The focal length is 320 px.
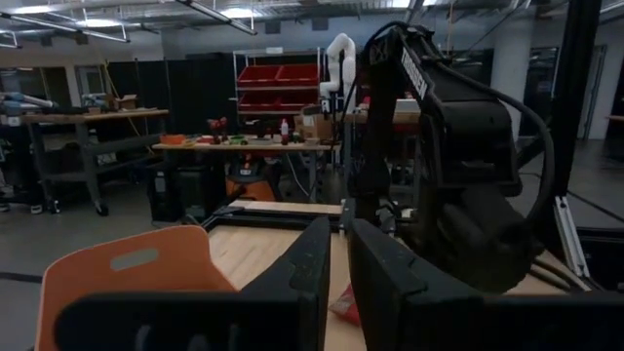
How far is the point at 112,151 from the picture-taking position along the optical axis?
329.4 cm

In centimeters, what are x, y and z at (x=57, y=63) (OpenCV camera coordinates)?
(-372.8, -165.9, 452.6)

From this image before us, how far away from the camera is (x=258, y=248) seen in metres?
0.673

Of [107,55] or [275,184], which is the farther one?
[107,55]

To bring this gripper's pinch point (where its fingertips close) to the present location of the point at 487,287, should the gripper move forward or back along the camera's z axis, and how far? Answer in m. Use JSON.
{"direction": "forward", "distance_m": 0.156}

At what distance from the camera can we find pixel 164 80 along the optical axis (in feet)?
14.396

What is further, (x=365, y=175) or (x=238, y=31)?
(x=238, y=31)

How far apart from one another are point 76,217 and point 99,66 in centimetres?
265.6

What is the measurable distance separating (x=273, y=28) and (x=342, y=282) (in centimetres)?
481.7

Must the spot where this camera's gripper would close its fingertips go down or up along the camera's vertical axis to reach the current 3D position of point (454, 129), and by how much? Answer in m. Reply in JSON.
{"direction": "up", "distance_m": 0.065}

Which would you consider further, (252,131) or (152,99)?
(152,99)

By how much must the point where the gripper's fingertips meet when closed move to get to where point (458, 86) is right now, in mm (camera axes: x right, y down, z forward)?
(149, -120, 235)

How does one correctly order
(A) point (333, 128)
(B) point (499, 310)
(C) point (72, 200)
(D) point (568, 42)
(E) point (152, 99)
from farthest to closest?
(E) point (152, 99)
(C) point (72, 200)
(A) point (333, 128)
(D) point (568, 42)
(B) point (499, 310)

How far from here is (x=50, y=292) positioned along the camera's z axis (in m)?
0.328

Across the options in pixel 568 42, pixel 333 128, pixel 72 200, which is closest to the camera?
pixel 568 42

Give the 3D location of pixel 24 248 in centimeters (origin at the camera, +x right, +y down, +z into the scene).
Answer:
(-224.8, 54.3, 242.7)

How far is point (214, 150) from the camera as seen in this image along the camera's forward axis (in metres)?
2.938

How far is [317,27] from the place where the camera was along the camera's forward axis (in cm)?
466.4

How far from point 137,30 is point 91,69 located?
0.888 metres

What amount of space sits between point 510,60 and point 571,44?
4.730 m

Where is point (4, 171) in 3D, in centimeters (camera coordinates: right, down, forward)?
(-313.5, -7.2, 316.4)

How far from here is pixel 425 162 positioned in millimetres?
319

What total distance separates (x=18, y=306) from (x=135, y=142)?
80.61 inches

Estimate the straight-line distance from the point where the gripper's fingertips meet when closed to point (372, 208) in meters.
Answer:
0.605

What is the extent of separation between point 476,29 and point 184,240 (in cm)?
514.9

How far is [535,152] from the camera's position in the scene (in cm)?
61.6

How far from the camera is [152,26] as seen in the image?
4.584 m
